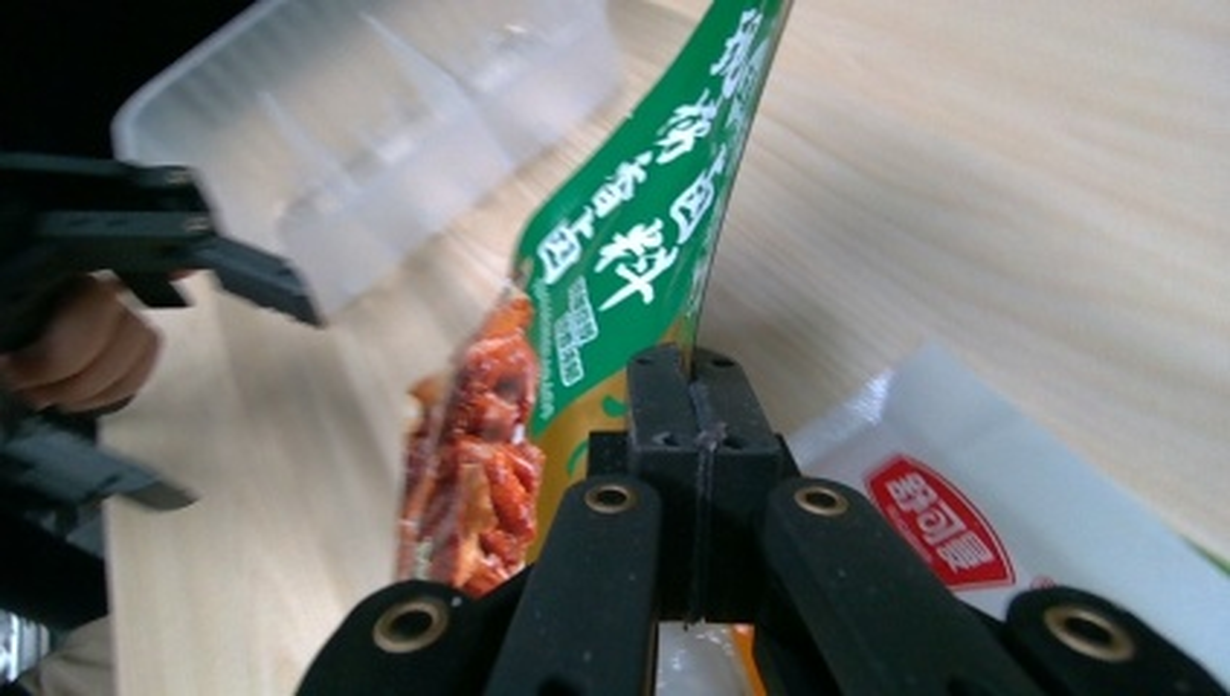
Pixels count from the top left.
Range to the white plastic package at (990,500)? Approximately 0.168m
